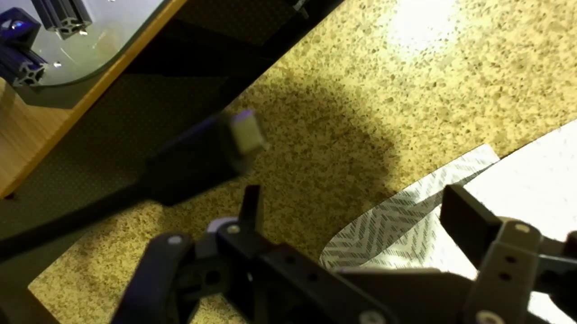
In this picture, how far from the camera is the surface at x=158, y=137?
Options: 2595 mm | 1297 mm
1297 mm
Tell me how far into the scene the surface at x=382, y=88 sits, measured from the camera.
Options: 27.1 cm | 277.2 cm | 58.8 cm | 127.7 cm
27.1 cm
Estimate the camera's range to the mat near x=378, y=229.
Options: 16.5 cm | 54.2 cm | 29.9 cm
29.9 cm
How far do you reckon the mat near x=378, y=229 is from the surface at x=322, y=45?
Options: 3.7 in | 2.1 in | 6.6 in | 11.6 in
6.6 in
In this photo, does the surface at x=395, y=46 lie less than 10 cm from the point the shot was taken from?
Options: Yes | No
No
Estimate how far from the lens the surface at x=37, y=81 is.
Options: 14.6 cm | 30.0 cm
30.0 cm
